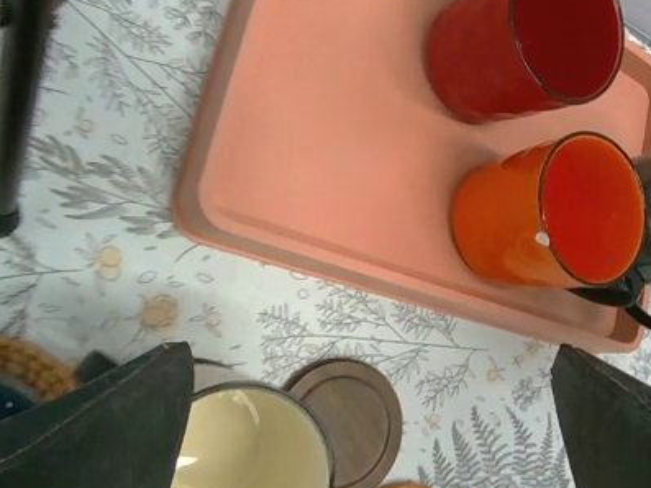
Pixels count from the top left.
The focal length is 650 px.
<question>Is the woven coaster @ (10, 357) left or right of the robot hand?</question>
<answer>Left.</answer>
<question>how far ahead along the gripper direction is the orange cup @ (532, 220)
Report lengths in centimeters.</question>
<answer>16.6 cm.</answer>
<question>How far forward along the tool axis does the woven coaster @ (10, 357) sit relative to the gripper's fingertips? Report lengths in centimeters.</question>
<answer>8.4 cm.</answer>
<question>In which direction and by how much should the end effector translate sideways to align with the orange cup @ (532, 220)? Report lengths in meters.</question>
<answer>Right 0.083 m.</answer>
